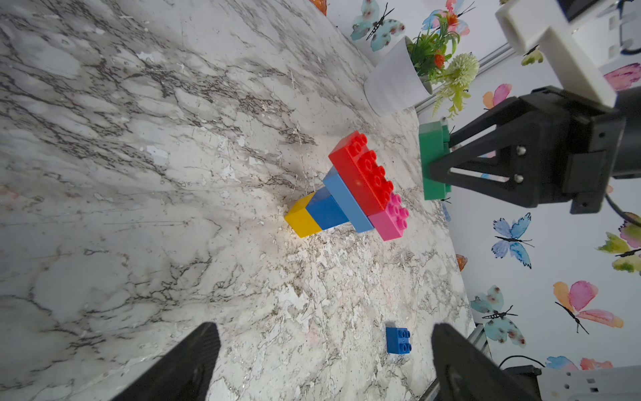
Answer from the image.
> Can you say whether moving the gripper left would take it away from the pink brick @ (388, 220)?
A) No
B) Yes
B
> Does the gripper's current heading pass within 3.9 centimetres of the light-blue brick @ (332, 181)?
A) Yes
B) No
A
